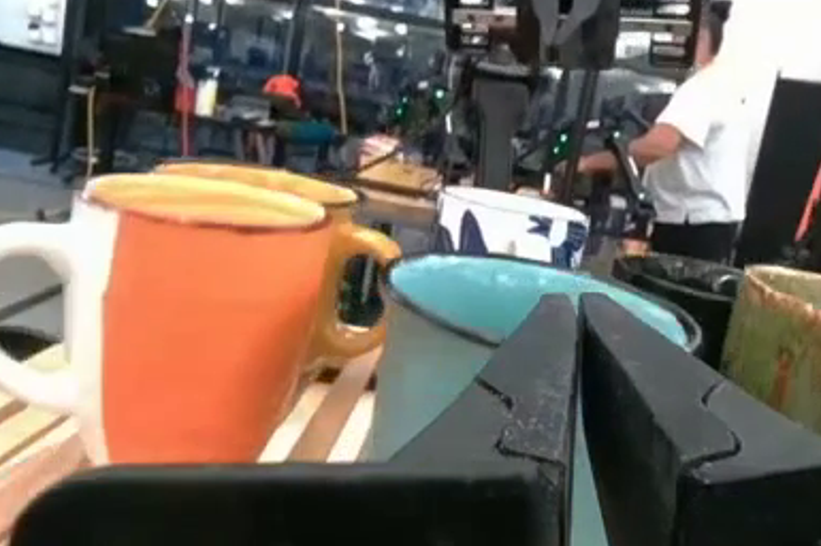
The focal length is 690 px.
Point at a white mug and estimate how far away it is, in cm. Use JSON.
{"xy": [489, 220], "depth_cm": 36.8}
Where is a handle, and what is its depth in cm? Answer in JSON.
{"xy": [20, 239], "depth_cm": 21.5}
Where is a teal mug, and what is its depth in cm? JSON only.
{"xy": [474, 284], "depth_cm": 29.0}
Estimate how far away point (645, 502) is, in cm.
7.1
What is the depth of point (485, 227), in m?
0.37
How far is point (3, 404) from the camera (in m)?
0.28
